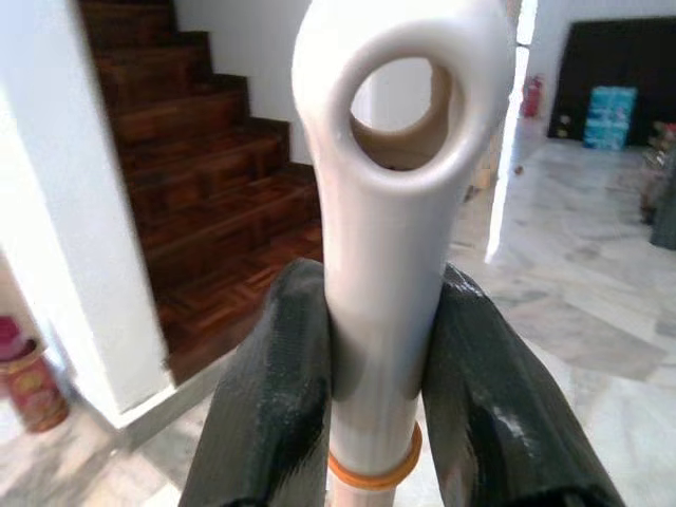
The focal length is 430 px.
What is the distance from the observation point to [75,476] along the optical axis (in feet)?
3.024

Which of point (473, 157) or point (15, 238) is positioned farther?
point (15, 238)

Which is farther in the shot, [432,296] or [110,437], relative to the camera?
[110,437]

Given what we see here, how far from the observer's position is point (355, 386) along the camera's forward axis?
0.083 meters

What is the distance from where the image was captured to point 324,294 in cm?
7.6

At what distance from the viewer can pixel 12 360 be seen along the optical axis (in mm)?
940

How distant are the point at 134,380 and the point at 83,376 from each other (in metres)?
0.154

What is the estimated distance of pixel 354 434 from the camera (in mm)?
94

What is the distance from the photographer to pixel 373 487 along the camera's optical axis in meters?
0.104

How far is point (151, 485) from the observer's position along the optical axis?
0.900m

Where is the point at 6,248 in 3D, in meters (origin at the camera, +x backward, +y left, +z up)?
(-0.995, 0.783, 0.007)

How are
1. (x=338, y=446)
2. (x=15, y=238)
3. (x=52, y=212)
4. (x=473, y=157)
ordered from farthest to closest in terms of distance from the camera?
(x=15, y=238)
(x=52, y=212)
(x=338, y=446)
(x=473, y=157)

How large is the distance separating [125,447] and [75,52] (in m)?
0.821

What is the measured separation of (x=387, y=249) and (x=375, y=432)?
0.048m

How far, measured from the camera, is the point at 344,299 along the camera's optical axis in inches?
2.80

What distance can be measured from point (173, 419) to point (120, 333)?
291 millimetres

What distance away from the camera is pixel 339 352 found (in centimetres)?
7.8

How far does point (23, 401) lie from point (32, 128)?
662 mm

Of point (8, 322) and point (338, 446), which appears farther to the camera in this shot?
point (8, 322)

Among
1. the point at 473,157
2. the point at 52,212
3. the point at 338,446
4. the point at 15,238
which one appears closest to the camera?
the point at 473,157

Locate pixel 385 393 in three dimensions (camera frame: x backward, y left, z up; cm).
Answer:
(-8.3, -0.8, -2.8)

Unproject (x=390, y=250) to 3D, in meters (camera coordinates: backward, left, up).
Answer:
(-0.063, -0.007, 0.000)
